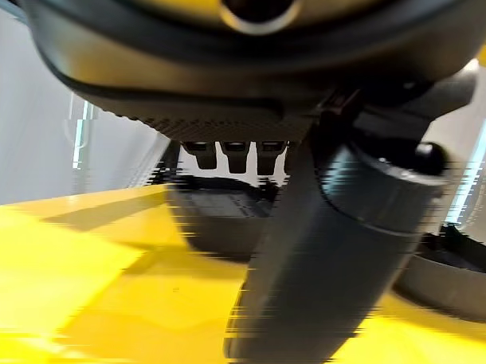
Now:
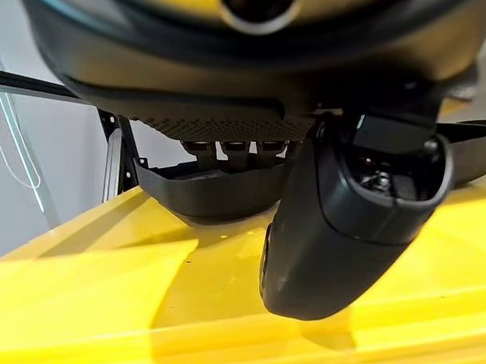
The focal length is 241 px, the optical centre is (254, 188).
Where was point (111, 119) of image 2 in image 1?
hidden
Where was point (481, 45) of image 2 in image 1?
on the gripper
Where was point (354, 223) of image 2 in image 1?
on the gripper
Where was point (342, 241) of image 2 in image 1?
on the gripper
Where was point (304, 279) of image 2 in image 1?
on the gripper
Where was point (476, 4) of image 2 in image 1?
on the gripper
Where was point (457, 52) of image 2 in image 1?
on the gripper
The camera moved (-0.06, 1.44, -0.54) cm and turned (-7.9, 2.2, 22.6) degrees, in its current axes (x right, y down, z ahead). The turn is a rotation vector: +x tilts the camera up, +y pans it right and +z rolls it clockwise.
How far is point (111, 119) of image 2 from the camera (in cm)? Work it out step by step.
Same point in image 1: hidden, so can't triangulate
Depth by eye: about 62.2 cm
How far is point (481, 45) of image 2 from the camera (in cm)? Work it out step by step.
Same point in image 1: it moves with the camera, so can't triangulate
Depth by eye: about 4.5 cm
